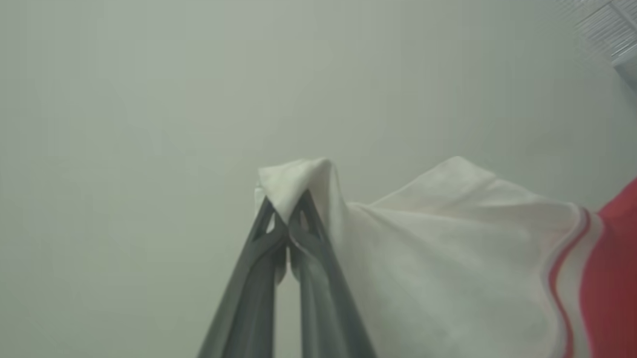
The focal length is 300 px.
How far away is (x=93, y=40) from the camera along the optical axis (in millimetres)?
454

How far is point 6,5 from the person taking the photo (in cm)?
46.3

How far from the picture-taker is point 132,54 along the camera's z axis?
0.45 meters

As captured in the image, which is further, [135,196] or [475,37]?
[475,37]

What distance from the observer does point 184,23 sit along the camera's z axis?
1.477 feet

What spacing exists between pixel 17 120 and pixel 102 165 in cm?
18.0

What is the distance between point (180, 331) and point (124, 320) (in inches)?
3.13

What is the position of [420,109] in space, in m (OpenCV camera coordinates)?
(0.146, -0.101, 0.430)

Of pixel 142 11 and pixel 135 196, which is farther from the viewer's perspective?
pixel 142 11

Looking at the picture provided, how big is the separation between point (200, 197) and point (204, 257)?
8.6cm

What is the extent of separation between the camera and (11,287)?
402 mm

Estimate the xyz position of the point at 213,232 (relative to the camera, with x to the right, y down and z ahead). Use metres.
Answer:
(-0.150, 0.076, 0.420)

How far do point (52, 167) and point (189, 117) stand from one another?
23.7cm

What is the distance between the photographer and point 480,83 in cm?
43.9

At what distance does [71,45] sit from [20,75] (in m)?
0.10

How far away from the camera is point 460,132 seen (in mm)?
416

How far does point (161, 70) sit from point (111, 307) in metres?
0.35

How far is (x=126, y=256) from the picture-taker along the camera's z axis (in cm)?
41.3

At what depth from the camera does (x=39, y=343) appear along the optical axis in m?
0.39

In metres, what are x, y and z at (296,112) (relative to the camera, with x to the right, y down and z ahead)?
(-0.030, -0.094, 0.414)
